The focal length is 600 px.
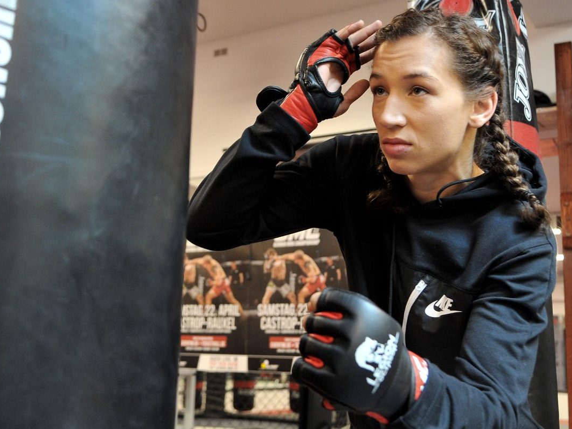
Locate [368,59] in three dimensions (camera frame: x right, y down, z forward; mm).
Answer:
(152, -286, 1112)

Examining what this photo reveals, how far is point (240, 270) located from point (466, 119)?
10.8 ft

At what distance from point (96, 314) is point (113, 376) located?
0.05 m

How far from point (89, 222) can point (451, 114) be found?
648mm

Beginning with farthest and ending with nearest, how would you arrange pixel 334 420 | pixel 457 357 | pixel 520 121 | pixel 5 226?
pixel 334 420, pixel 520 121, pixel 457 357, pixel 5 226

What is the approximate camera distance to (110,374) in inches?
19.5

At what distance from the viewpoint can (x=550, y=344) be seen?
1460 millimetres

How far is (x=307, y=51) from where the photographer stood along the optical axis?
3.55 ft

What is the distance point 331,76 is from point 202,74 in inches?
141

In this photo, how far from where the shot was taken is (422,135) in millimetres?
944

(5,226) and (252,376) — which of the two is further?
(252,376)

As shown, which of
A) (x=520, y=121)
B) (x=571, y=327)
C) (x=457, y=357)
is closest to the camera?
(x=457, y=357)

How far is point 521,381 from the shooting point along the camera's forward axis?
0.83 m

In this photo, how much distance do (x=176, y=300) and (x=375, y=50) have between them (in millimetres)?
644

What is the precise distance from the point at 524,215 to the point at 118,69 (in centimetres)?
69

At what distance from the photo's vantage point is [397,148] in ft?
3.12

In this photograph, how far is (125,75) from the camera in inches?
21.2

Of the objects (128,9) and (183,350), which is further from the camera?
(183,350)

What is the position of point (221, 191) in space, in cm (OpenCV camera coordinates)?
(-11, -4, 102)

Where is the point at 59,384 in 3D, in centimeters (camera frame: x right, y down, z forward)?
(-18, 13, 47)

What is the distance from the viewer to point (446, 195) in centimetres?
104

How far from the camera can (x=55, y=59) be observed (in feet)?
1.64

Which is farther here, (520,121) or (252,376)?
(252,376)
